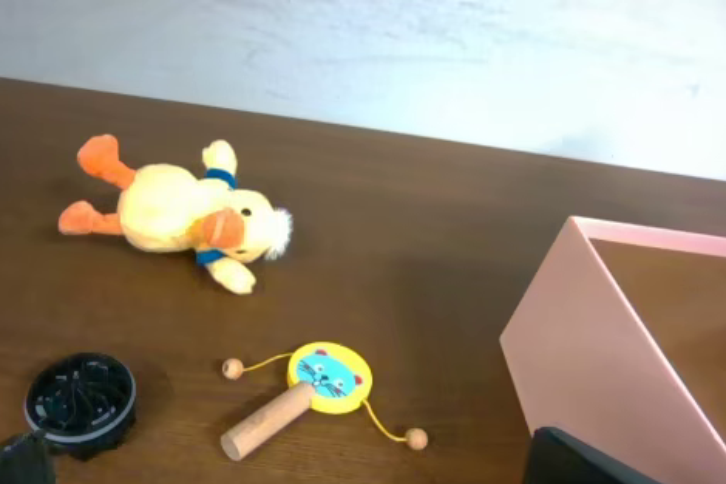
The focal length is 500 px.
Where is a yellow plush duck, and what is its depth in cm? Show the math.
Pixel: (183, 214)
Endpoints: (80, 165), (289, 237)
Span in pixels = sqrt((289 - 80)^2 + (237 - 165)^2) = 221 px
Real span ≈ 15.3 cm
Distance from the camera = focal length * real span / span in pixels = 500 * 15.3 / 221 = 34.6 cm
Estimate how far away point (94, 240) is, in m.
0.373
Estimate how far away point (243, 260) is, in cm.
34.7
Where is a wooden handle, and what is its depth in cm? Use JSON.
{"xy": [257, 427], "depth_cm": 25.1}
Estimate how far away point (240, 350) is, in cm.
30.9
